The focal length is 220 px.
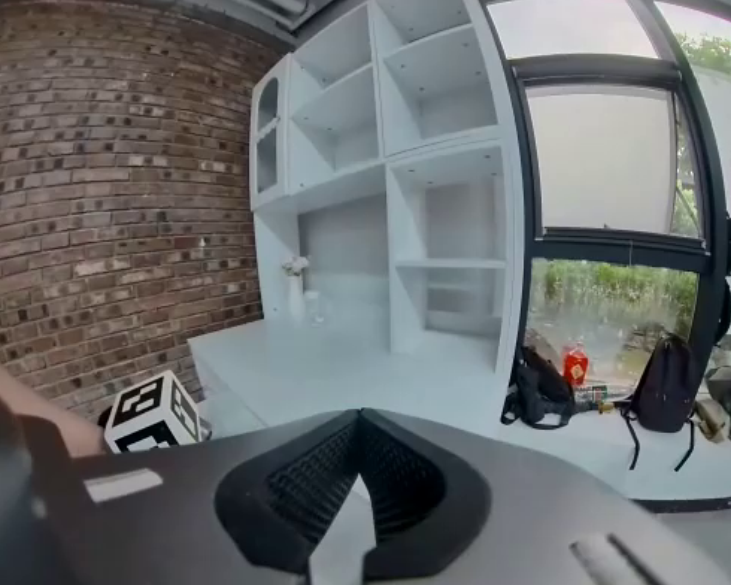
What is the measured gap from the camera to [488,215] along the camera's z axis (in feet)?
2.193

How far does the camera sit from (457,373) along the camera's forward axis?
0.471 metres

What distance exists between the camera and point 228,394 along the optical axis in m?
0.467

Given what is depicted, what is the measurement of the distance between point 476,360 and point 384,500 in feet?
1.708

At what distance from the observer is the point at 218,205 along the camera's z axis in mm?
907

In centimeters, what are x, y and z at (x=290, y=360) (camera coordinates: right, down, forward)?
(-21.0, 18.8, 59.0)

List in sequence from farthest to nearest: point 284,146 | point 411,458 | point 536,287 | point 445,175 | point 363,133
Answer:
point 536,287 → point 363,133 → point 284,146 → point 445,175 → point 411,458

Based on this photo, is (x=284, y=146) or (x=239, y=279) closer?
(x=284, y=146)

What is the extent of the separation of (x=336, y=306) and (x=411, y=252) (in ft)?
1.656

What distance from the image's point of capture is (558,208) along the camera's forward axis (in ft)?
2.506

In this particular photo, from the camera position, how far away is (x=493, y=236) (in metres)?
0.672

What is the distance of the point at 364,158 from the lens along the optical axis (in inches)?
32.65

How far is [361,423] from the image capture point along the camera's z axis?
0.096m

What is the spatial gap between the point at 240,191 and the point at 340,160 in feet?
1.723

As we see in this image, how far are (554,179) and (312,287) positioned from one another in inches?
51.05

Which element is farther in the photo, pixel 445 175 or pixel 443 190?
pixel 443 190

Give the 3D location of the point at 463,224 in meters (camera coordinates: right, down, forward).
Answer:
(0.335, -0.235, 0.722)

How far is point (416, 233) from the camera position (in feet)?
2.107

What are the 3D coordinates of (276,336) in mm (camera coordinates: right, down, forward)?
(-326, 161, 783)

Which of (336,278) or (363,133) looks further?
(336,278)

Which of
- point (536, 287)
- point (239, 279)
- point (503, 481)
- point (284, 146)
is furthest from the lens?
point (239, 279)

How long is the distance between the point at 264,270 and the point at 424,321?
0.741m

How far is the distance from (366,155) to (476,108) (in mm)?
441
